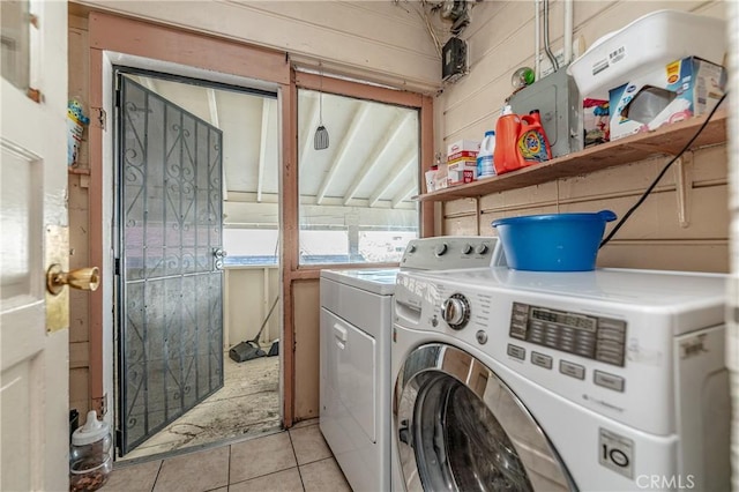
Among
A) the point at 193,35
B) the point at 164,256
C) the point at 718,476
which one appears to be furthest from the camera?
the point at 164,256

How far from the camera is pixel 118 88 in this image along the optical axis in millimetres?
1692

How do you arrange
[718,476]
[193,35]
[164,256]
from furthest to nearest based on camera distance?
1. [164,256]
2. [193,35]
3. [718,476]

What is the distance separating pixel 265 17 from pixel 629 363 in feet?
7.28

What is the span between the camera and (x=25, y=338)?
57 cm

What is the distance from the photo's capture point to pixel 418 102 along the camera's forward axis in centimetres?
229

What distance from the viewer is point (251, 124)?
10.7ft

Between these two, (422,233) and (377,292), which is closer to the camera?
(377,292)

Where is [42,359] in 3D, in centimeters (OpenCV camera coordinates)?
(-64, 22, 62)

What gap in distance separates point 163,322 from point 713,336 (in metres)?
2.46

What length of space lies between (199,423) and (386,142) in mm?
2330

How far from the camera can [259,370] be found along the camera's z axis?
2.97 m

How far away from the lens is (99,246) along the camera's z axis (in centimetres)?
152

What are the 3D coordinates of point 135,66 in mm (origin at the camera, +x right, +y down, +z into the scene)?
(-1251, -961, 1687)

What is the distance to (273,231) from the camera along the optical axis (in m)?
4.65

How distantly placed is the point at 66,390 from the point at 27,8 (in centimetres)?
82

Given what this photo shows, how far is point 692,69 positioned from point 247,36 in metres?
1.93

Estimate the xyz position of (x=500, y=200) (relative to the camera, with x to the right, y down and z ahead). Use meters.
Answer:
(0.74, -0.26, 1.77)

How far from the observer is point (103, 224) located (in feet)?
5.05

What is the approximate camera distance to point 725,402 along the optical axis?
48 centimetres

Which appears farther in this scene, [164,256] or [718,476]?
[164,256]

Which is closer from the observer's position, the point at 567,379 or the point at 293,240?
the point at 567,379

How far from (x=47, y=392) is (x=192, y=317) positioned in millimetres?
1785
